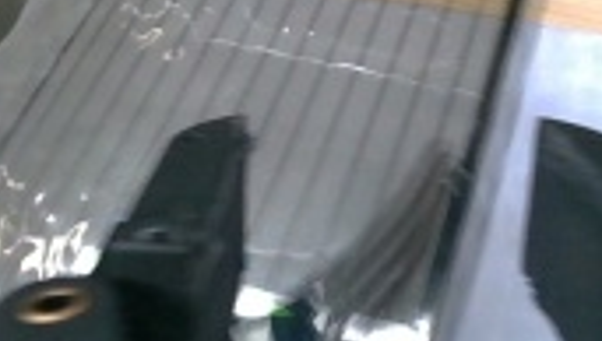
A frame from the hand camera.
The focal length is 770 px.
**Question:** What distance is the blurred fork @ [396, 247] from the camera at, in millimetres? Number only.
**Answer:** 204

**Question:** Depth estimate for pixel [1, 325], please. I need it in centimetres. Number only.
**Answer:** 6.7

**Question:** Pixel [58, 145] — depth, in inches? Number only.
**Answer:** 9.4

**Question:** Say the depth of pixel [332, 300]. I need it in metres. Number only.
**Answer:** 0.200

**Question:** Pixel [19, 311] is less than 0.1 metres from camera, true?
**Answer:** Yep.

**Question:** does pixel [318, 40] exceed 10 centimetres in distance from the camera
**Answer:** Yep.

